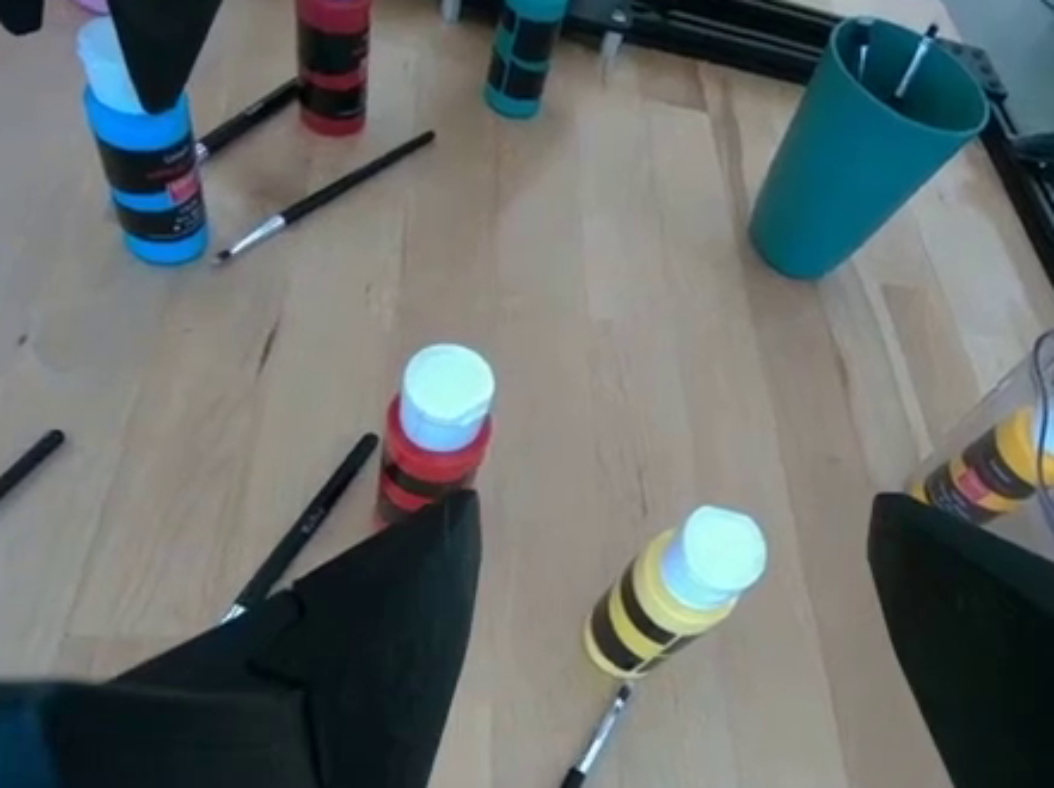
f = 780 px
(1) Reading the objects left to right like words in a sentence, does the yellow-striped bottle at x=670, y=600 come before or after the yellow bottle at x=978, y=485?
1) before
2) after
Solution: 1) before
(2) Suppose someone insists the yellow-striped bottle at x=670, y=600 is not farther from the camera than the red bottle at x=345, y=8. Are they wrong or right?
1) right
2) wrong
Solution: 1) right
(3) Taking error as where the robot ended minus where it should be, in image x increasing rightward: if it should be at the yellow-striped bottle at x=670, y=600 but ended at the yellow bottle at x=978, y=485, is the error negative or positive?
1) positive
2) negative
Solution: 1) positive
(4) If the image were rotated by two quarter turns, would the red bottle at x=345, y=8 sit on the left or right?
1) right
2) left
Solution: 1) right
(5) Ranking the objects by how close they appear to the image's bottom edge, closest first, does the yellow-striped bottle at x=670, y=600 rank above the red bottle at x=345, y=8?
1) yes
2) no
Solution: 1) yes
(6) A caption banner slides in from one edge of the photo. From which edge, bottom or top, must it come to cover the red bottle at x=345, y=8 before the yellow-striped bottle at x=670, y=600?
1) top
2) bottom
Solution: 1) top
